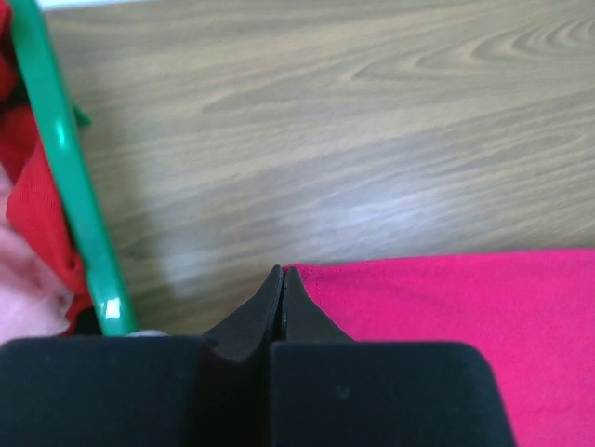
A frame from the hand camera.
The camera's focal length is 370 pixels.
Work out how far the spot at pixel column 479, row 57 is from the spot at pixel column 290, row 152. Report lengths in cm.
Answer:
15.3 centimeters
Who is nearer to the camera, the spot at pixel column 240, row 15 or the spot at pixel column 479, row 57?
Answer:
the spot at pixel column 240, row 15
How far back from the lens is the spot at pixel column 367, row 174, in cm?
Answer:
22.8 centimeters
Need depth of the spot at pixel column 513, row 382 from the camera. Report lengths in cm.
Answer:
23.1 centimeters
What's the as-the-crow-flies distance from the spot at pixel column 158, row 153 to the spot at pixel column 367, row 174, in cm?
Answer:
12.4 centimeters
